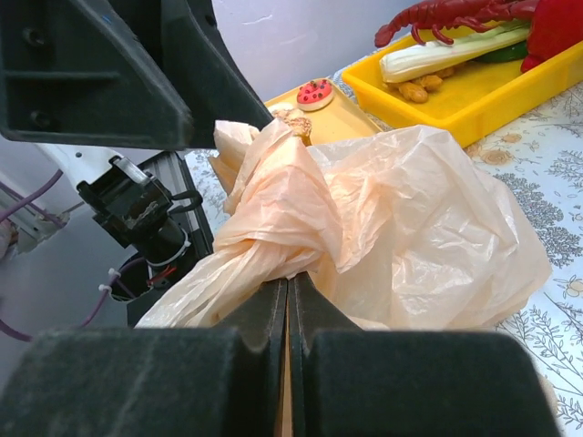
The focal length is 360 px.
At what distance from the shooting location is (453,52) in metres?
0.515

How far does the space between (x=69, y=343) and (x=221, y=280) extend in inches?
2.81

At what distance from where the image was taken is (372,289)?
0.141 meters

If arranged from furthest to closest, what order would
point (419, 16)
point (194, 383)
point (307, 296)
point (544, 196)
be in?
point (419, 16)
point (544, 196)
point (307, 296)
point (194, 383)

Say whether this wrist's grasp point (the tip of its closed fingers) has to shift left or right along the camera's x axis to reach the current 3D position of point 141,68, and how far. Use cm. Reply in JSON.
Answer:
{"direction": "left", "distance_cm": 4.7}

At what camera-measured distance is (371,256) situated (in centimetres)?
14.1

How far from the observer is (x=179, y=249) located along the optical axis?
1.574 ft

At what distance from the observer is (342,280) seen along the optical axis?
5.39 inches

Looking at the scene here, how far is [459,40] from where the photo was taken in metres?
0.525

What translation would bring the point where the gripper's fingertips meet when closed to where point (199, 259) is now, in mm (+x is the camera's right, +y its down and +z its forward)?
(-122, 30, 327)

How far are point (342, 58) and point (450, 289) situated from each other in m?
0.716

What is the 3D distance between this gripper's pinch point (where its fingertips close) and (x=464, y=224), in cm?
7.6

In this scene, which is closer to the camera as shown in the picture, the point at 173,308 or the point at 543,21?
the point at 173,308

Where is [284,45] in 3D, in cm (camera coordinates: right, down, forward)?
(-1.4, -34.7, 69.9)

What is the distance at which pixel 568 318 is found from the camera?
0.279 m

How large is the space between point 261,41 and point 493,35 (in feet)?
1.292

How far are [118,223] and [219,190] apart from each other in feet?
0.663

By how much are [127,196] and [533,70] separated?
48.4 cm

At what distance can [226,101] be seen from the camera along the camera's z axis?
6.19 inches

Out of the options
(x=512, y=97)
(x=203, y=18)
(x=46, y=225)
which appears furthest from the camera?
(x=46, y=225)

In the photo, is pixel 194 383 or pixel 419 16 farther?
pixel 419 16

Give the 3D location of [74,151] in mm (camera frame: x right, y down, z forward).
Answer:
(-247, -80, 402)

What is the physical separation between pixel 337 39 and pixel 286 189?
72.8cm

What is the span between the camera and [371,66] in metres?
0.574

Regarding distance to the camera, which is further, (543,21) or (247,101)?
(543,21)

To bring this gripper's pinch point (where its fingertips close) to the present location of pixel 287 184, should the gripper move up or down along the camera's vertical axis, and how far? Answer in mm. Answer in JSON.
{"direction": "up", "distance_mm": 31}

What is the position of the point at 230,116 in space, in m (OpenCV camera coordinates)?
(-0.027, -0.047, 0.157)
